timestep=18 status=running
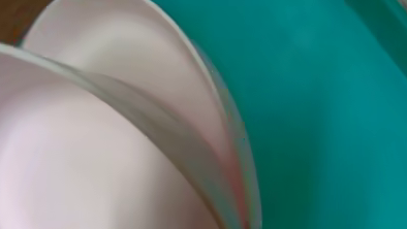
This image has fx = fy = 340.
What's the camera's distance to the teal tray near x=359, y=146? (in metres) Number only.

0.181

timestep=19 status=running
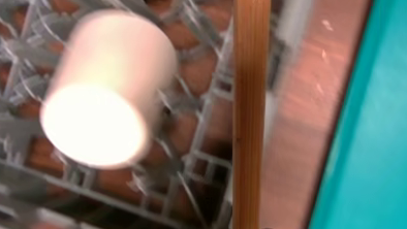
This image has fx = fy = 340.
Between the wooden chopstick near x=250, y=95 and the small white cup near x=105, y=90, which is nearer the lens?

wooden chopstick

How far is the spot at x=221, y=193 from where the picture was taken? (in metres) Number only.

0.282

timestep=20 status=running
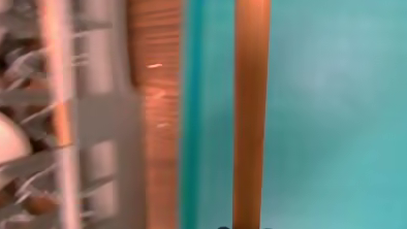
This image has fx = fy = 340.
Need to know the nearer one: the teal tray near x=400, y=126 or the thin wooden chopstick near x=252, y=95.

thin wooden chopstick

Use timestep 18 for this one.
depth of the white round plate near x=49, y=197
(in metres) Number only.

0.129

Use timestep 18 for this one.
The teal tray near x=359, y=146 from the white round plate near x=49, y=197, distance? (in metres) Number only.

0.154

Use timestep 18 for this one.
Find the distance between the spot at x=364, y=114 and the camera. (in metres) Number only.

0.180

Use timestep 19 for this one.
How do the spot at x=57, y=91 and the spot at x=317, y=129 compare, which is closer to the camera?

spot at x=57, y=91

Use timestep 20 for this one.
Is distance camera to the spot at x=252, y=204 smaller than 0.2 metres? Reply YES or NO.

YES

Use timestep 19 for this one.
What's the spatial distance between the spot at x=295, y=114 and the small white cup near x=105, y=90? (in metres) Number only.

0.164

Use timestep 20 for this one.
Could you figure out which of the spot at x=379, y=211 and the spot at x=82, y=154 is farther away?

spot at x=379, y=211

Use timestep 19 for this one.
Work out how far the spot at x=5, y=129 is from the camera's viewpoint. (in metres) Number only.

0.291

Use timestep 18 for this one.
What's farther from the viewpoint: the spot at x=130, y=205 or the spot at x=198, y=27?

spot at x=198, y=27

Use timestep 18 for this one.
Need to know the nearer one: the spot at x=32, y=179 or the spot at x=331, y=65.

spot at x=32, y=179

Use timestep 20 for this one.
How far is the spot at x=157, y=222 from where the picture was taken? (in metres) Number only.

0.329

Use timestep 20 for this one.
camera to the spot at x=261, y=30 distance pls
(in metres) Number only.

0.077

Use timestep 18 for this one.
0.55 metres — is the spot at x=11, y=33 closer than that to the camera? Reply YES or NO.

YES

